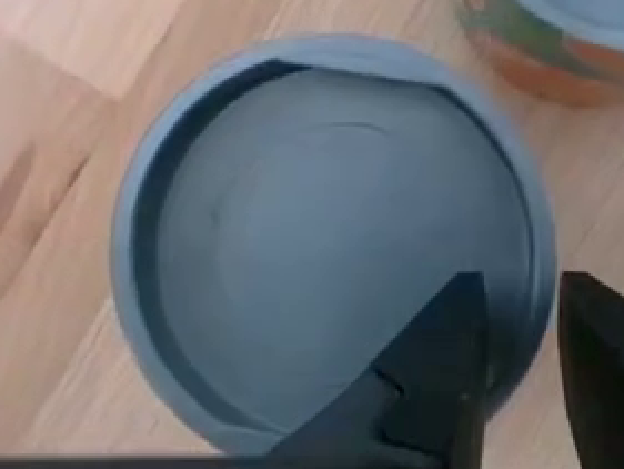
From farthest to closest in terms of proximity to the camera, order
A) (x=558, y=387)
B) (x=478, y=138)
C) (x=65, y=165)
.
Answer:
(x=65, y=165), (x=558, y=387), (x=478, y=138)

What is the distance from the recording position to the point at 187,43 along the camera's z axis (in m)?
0.215

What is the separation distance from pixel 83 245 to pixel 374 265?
13.5 centimetres

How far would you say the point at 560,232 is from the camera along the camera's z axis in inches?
6.05

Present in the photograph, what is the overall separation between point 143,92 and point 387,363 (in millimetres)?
161

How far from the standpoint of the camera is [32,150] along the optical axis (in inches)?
8.85

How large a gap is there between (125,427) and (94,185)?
78mm

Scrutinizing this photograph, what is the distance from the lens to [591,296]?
0.308 feet

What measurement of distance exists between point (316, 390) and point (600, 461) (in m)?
0.043

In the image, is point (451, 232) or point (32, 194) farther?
point (32, 194)

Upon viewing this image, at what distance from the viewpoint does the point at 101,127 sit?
0.221 m

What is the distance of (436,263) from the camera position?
107mm

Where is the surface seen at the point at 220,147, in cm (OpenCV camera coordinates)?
(-1.3, -1.3, 11.3)

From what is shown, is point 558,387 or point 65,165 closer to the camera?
point 558,387

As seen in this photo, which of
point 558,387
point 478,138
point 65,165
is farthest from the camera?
point 65,165

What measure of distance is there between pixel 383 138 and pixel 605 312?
4.1cm

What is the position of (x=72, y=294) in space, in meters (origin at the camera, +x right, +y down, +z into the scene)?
(-0.066, 0.017, 0.224)

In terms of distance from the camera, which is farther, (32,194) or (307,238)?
(32,194)

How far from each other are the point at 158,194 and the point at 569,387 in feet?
0.217

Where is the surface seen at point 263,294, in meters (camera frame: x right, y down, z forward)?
(-0.007, 0.009, 0.113)

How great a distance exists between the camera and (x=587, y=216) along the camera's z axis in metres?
0.152

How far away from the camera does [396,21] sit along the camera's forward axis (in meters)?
0.160

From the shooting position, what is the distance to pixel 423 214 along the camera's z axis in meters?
0.108
